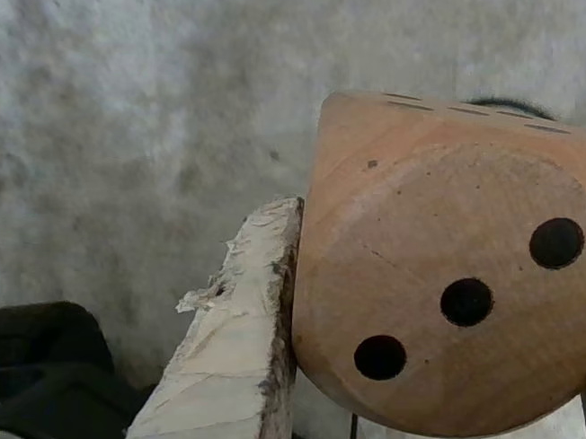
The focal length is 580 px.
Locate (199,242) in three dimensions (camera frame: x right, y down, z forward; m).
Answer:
(-0.082, 0.022, 0.541)

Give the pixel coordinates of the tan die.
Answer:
(466, 267)

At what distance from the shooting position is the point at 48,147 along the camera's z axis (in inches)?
21.69

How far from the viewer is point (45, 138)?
1.805 ft

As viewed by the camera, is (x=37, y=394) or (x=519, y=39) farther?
(x=519, y=39)

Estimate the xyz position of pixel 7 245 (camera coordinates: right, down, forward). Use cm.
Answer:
(-25.9, 2.6, 57.8)

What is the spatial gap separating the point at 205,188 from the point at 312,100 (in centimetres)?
12.3

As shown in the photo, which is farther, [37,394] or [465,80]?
[465,80]

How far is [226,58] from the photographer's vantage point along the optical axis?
50.5 centimetres

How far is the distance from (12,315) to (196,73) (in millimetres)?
248

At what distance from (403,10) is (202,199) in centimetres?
23.5

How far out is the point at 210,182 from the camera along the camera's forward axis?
20.79 inches

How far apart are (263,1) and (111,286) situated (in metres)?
0.291

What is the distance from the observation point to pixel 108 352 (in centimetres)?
55.6

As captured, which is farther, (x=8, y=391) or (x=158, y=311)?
(x=158, y=311)

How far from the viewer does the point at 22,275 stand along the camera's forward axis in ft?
1.910

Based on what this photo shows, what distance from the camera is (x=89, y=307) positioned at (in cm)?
57.5

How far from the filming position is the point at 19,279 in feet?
1.915
